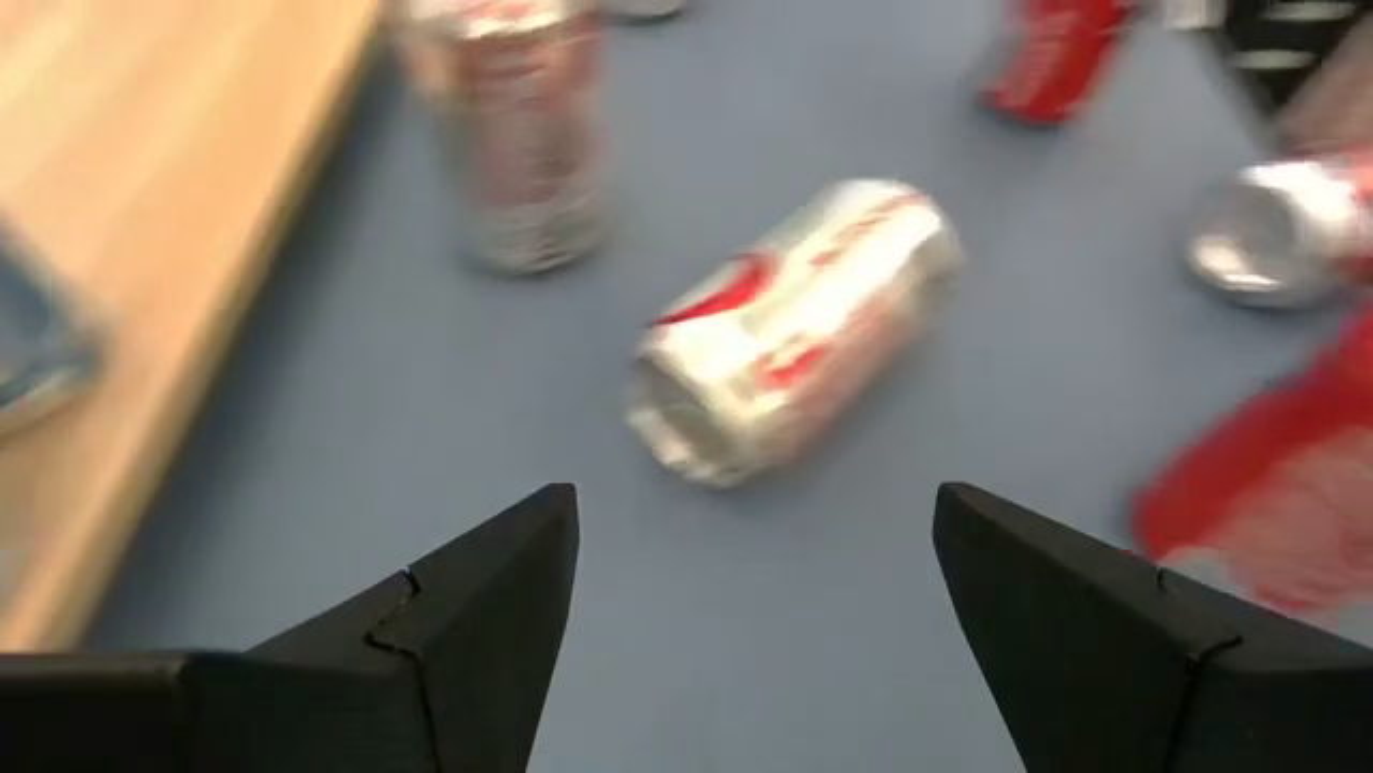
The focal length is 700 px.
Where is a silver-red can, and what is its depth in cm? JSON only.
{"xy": [526, 41], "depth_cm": 21.3}
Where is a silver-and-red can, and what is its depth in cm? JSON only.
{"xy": [775, 342], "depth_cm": 20.9}
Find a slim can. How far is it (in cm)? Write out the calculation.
Pixel: (1060, 41)
Opposite edges: (1002, 38), (1103, 68)
Apparent size = sqrt((1103 - 1002)^2 + (68 - 38)^2) = 105 px
Physical size ≈ 5.4 cm
Depth = focal length * physical size / apparent size = 700 * 5.4 / 105 = 36.0 cm
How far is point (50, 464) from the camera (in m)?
0.18
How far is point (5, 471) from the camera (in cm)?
17.5
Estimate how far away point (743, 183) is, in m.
0.34
